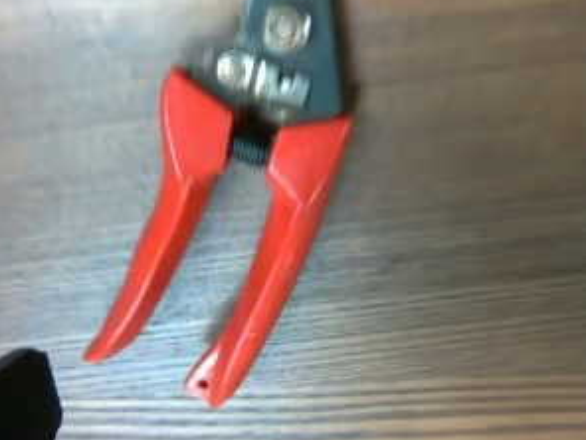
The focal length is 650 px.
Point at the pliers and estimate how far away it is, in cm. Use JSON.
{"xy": [252, 110], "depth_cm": 17.0}
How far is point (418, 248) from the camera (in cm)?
19.2
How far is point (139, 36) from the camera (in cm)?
17.3
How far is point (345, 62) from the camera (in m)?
0.17
